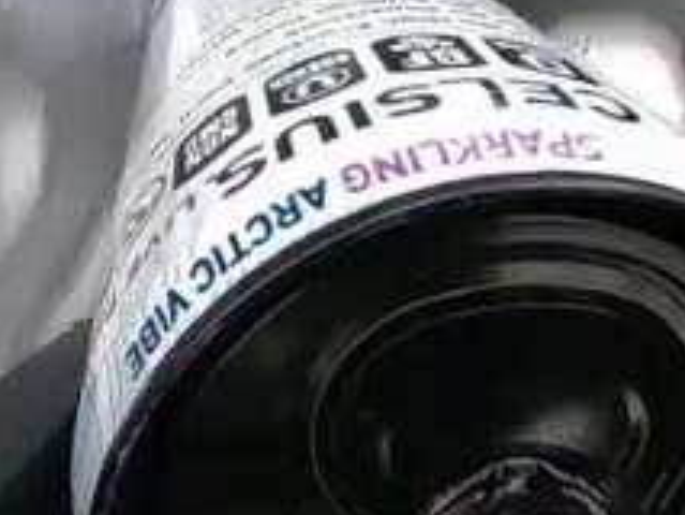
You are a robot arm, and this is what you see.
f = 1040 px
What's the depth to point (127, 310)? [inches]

3.0 inches

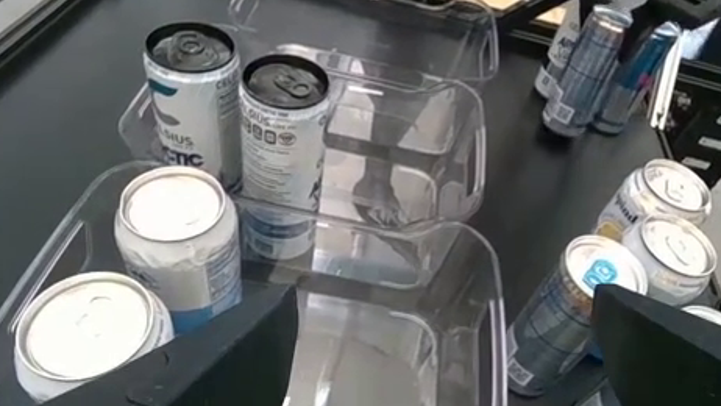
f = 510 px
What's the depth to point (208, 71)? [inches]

12.8 inches

